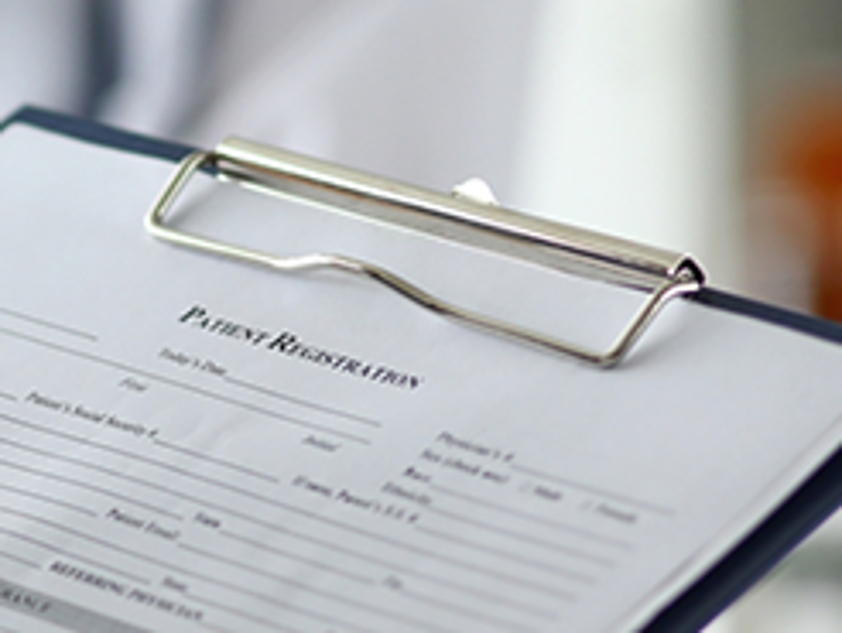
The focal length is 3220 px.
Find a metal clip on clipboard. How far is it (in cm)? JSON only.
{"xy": [436, 224], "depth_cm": 64.5}
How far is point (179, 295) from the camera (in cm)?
64.7
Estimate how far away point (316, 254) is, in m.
0.648
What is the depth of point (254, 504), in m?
0.602
